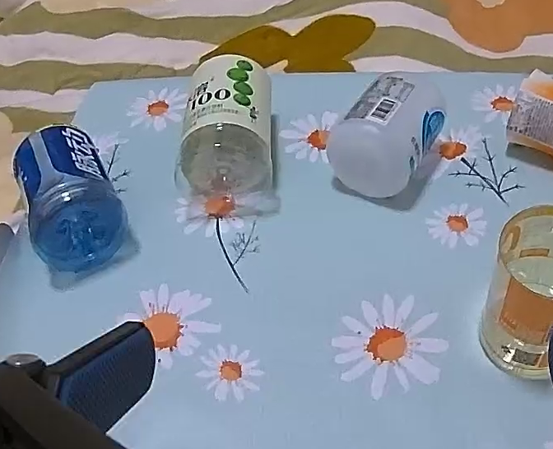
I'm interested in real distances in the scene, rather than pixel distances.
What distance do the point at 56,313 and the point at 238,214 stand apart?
5.36 inches

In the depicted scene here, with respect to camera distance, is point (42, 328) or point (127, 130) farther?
point (127, 130)

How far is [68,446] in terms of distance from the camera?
7.4cm

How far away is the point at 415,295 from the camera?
13.75 inches

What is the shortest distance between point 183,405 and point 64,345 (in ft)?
0.282

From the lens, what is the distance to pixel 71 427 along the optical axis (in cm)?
7.9

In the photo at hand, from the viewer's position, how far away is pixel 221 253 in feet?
1.264

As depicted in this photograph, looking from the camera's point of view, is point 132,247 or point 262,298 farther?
point 132,247

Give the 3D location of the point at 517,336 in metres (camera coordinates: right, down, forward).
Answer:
(0.117, 0.057, 0.284)

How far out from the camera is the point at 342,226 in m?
0.390

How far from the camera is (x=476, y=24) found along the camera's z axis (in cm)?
84.9

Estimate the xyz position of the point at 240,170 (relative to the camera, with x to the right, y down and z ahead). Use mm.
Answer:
(-23, -34, 390)

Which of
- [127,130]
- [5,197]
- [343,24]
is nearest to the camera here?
[127,130]

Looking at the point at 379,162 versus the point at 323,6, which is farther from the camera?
the point at 323,6

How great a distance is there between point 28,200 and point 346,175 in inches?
8.05

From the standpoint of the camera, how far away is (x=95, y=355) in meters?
0.121

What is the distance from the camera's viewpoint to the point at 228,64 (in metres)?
0.419

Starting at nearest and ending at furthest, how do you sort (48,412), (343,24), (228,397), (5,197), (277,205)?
(48,412), (228,397), (277,205), (5,197), (343,24)

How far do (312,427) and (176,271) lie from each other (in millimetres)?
133

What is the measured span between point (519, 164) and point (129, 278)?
0.909 ft

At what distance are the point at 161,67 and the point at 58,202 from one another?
574 millimetres

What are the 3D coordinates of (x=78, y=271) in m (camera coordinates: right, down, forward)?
(-0.130, 0.032, 0.386)

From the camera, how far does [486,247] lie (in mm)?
366
